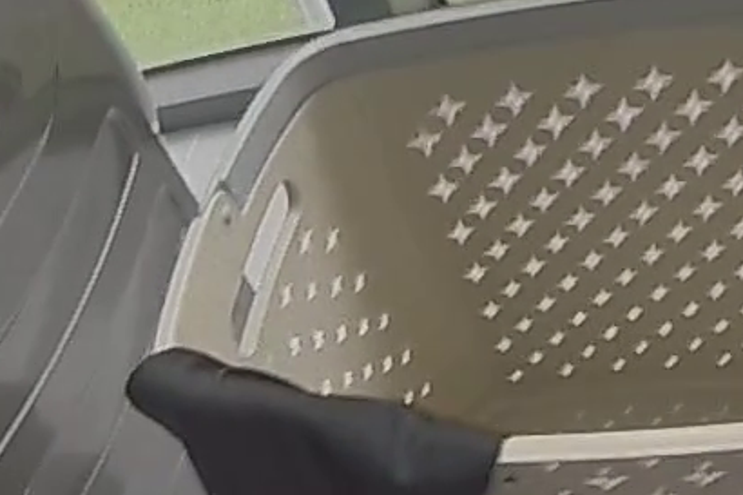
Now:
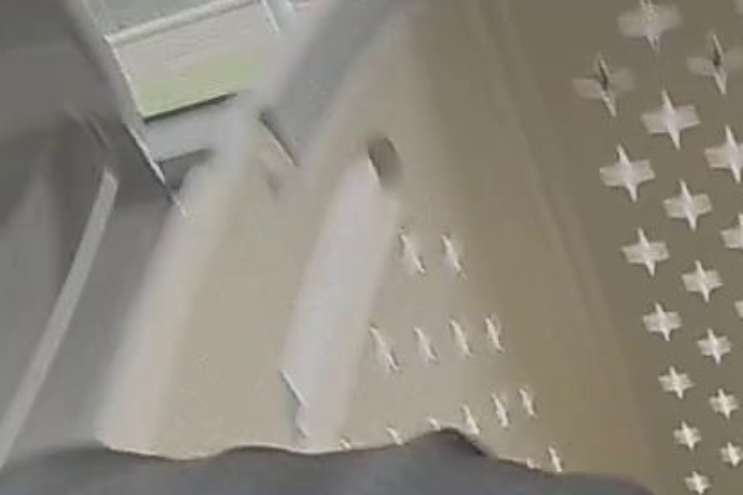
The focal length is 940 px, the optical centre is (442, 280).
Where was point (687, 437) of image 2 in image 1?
[502, 344]
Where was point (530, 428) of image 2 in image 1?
[383, 338]
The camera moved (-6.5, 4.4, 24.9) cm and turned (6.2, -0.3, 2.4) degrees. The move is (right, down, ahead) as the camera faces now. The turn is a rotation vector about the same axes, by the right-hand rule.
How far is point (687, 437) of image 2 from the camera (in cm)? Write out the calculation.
Same point in image 1: (502, 344)
Lens distortion: small
Without the rotation = (502, 344) rotated by (-6.2, 0.3, -2.4) degrees = (513, 445)
Shift in x = 513 - 687 = -174 px
Pixels from centre = 513 - 442 = 71 px
Depth = (focal length * move right - pixels from centre * move ahead) / shift = (940 * (-6.5) - 71 * 24.9) / (-174) = (-6110 - 1767.9) / (-174) = -7877.9 / (-174) = 45.3 cm
